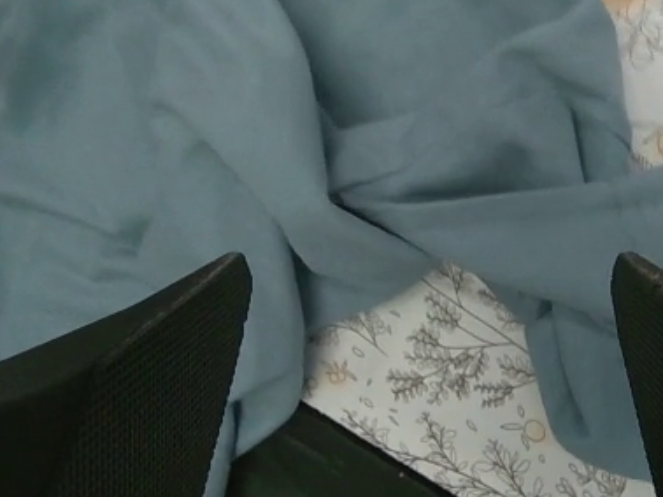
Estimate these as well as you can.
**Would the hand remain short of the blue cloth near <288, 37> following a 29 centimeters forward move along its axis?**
No

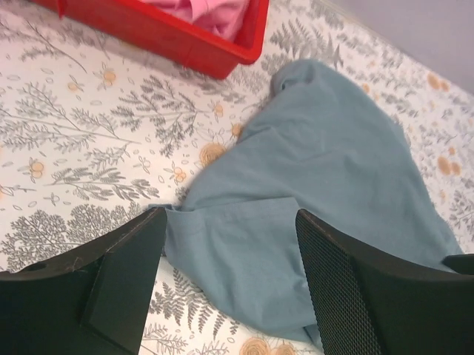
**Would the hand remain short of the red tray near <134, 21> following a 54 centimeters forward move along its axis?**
No

